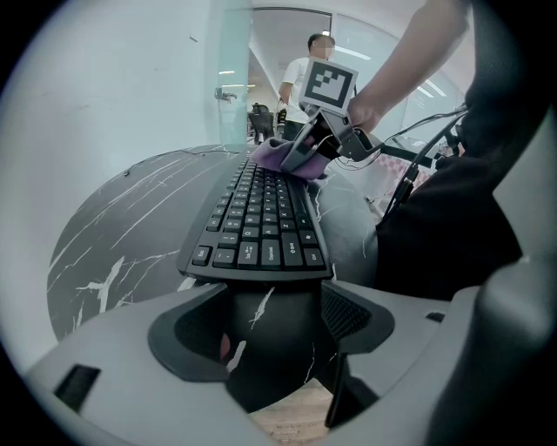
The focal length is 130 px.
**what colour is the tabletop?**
black or dark grey with white veins

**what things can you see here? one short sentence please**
there's a keyboard and a purple cloth on a dark marbled table, gripper jaws up close, another device with a square black and white marker, some cables and a couple of people.

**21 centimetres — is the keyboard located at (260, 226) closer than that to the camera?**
yes

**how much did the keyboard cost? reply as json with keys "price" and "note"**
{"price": null, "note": "can't tell the price from a photo"}

